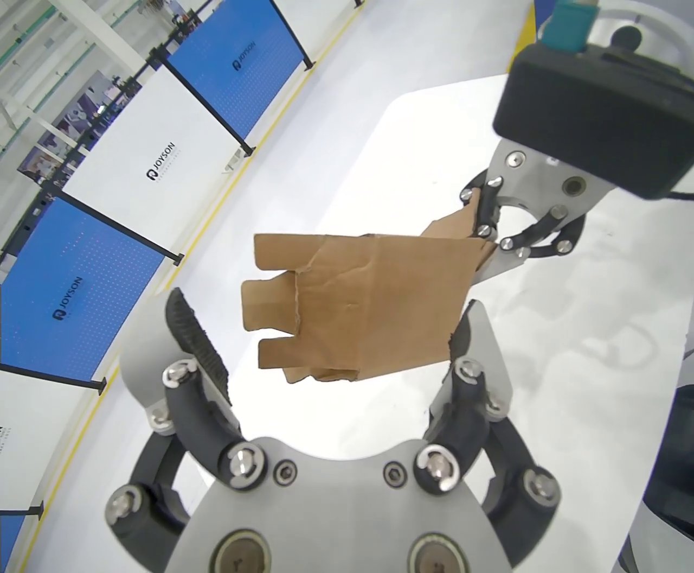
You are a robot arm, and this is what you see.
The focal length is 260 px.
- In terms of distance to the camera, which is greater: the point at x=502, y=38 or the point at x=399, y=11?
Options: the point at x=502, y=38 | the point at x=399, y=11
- the point at x=399, y=11
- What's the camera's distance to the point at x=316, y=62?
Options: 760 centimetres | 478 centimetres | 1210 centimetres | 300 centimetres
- 300 centimetres
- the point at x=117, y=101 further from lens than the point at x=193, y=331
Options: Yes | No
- Yes
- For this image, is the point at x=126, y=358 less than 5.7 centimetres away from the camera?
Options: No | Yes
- No
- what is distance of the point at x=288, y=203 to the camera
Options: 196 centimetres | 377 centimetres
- 196 centimetres
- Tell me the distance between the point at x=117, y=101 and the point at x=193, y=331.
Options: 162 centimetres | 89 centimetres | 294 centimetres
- 294 centimetres
